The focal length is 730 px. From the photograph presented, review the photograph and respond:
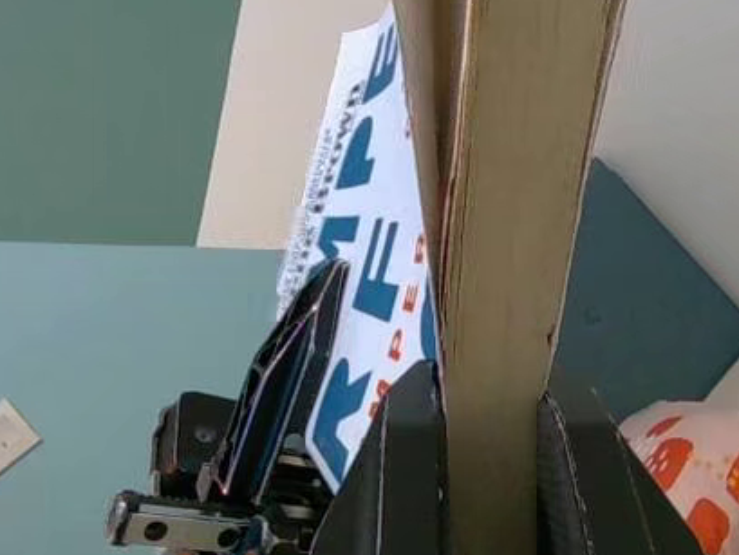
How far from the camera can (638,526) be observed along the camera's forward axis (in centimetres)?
7.0

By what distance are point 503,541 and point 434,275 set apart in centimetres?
3.5

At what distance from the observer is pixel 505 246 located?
3.24 inches

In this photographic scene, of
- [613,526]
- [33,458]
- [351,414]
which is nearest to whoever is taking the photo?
[613,526]

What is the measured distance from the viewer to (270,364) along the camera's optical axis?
20.6 cm

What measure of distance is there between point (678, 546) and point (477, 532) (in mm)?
28

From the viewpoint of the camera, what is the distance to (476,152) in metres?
0.08

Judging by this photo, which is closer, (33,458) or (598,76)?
(598,76)

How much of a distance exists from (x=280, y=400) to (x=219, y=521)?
35 millimetres

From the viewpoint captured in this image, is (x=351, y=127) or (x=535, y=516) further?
(x=351, y=127)

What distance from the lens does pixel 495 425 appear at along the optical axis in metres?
0.09

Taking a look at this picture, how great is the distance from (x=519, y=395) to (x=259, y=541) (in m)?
0.13

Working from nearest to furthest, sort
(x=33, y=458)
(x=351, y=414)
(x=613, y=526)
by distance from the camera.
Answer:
1. (x=613, y=526)
2. (x=351, y=414)
3. (x=33, y=458)

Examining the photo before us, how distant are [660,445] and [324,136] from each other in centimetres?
74.1

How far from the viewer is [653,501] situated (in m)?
0.07

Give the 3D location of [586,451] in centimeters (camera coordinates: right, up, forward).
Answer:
(2.4, -1.9, 7.8)

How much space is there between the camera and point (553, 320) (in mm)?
85

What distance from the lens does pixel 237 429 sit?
0.20 meters

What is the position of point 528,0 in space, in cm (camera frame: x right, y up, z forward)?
(1.6, 2.9, 7.5)

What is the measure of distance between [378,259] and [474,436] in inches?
3.93

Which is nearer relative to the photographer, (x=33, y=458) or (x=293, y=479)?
(x=293, y=479)

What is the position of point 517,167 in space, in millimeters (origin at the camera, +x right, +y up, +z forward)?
(16, 12, 80)

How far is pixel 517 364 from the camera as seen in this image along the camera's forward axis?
0.283 feet
